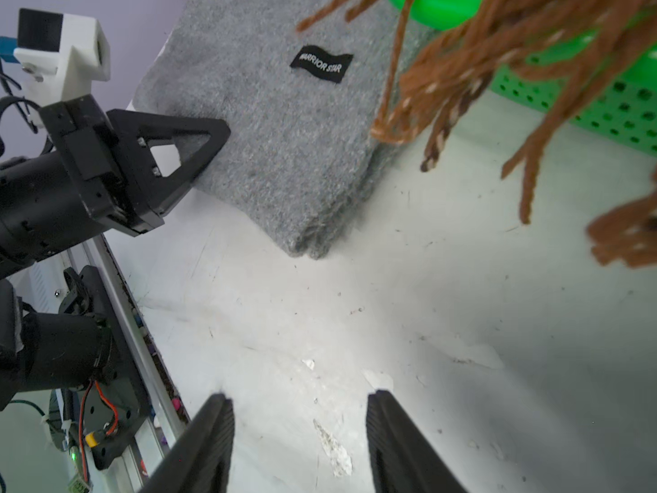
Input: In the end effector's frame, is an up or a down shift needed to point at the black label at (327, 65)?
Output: up
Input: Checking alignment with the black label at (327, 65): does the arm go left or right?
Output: right
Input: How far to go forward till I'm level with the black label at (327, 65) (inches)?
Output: 7
